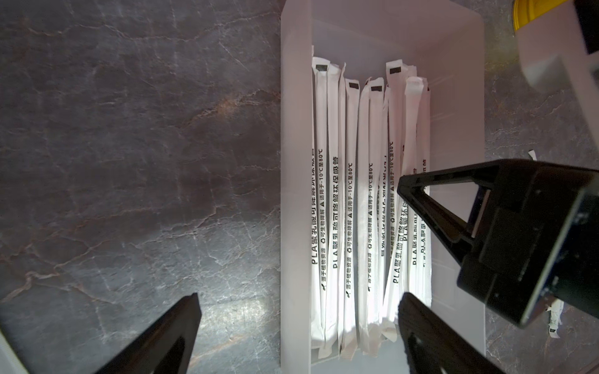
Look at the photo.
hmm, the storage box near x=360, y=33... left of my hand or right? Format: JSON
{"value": "right"}
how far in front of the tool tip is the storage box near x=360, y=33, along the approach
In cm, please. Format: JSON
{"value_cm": 18.2}
